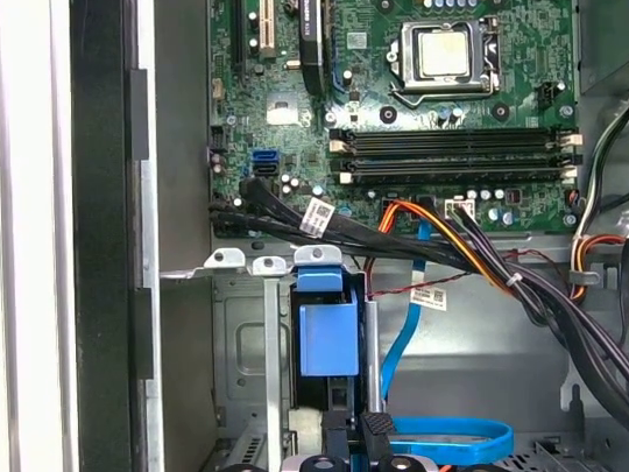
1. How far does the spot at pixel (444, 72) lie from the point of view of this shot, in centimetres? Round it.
About 31 centimetres
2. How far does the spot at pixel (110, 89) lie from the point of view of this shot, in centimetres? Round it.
About 16 centimetres
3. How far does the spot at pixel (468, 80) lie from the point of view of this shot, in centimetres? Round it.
About 31 centimetres
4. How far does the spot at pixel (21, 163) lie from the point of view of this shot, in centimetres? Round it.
About 34 centimetres
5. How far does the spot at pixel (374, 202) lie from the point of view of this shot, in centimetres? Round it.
About 31 centimetres
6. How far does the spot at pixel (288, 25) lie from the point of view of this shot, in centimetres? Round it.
About 32 centimetres
